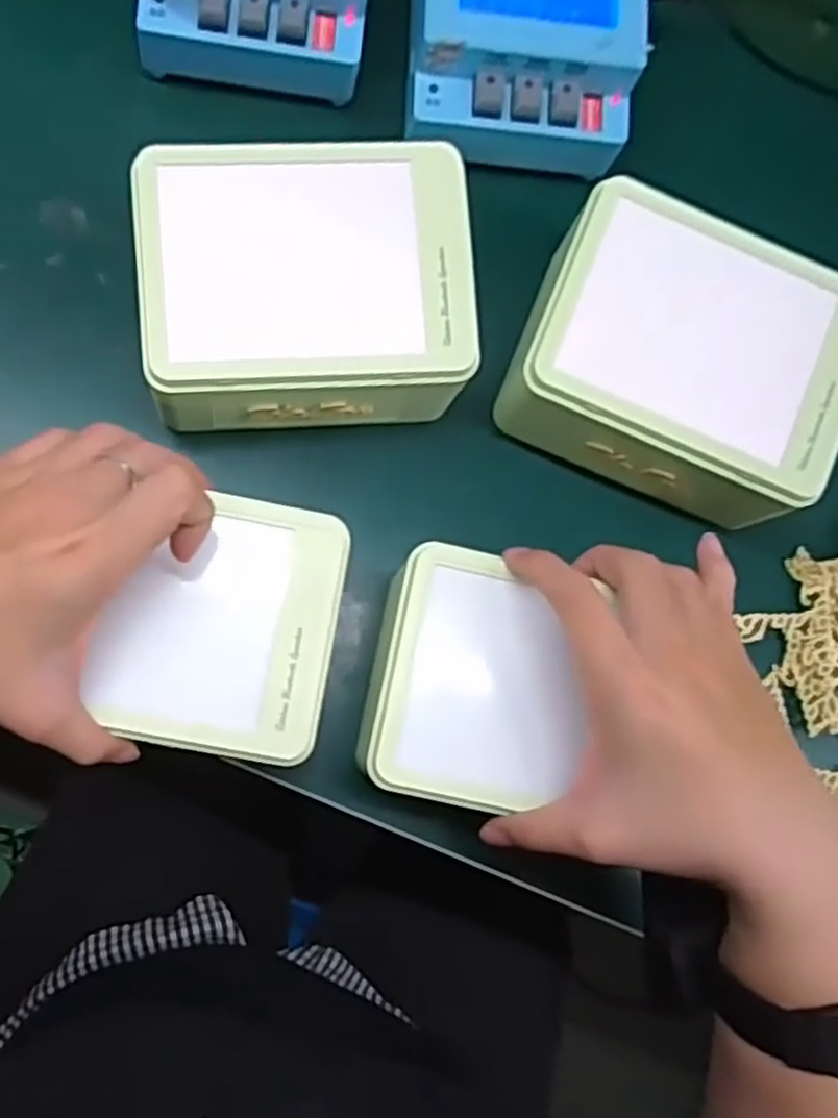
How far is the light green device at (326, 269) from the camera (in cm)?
35.5
